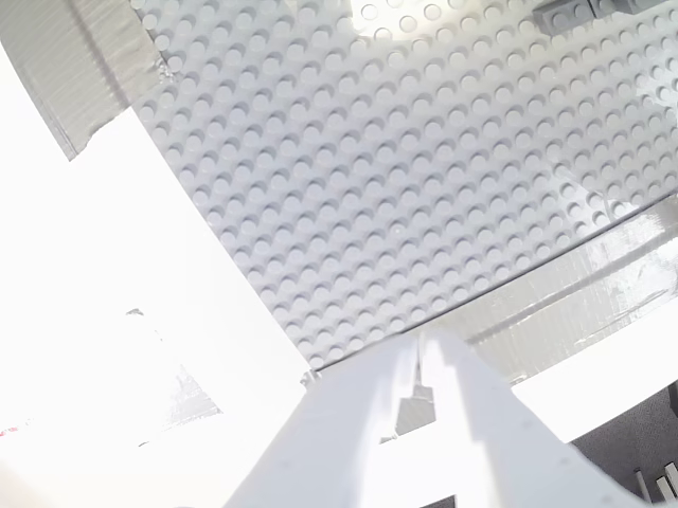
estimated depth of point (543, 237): 19.2 centimetres
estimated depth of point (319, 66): 16.3 centimetres
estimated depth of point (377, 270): 19.3 centimetres
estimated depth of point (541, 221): 18.9 centimetres
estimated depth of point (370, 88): 16.7 centimetres
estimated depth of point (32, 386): 20.7 centimetres
